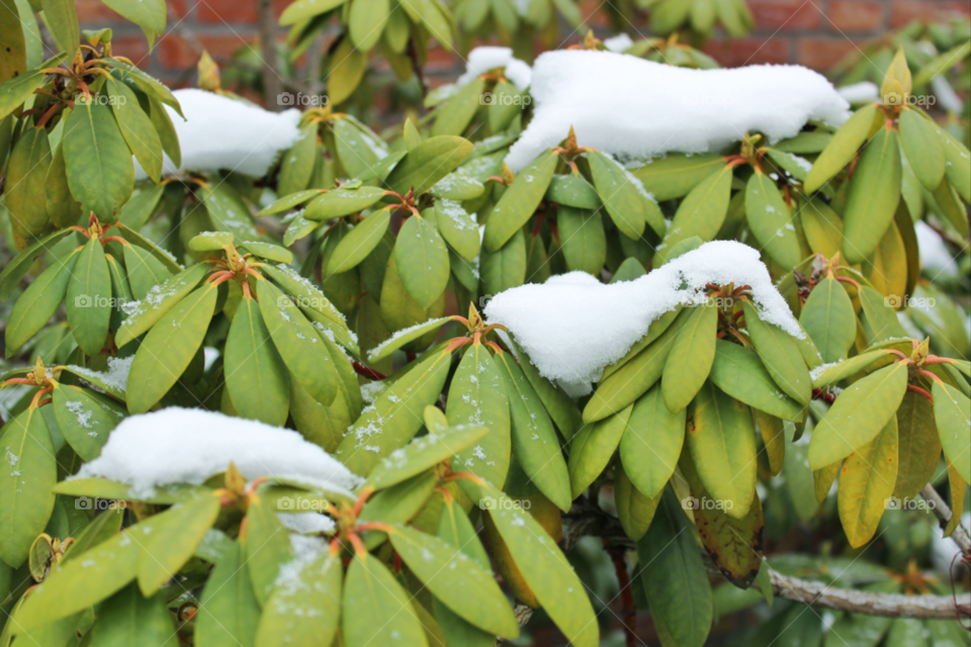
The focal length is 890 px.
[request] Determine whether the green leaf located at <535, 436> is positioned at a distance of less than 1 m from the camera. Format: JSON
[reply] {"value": true}
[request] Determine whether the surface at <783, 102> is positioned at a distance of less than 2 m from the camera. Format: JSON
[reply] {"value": true}
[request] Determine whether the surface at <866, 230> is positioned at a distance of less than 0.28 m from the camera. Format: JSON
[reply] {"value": false}
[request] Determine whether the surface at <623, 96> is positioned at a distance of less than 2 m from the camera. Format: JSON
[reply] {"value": true}
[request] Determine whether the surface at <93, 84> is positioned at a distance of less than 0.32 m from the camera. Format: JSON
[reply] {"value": false}
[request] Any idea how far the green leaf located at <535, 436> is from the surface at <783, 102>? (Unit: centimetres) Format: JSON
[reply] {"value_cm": 34.1}
